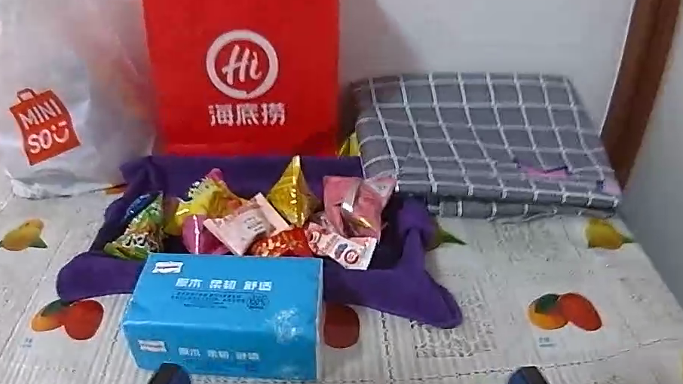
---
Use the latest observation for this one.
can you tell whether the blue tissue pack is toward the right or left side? Left
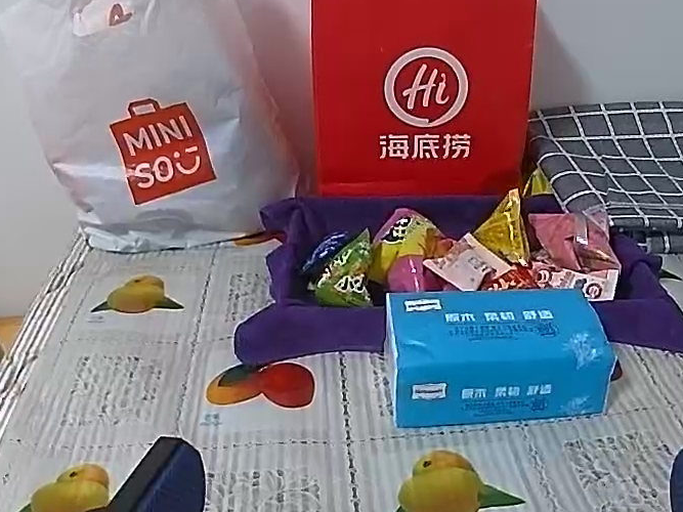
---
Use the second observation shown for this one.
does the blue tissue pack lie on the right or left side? Right
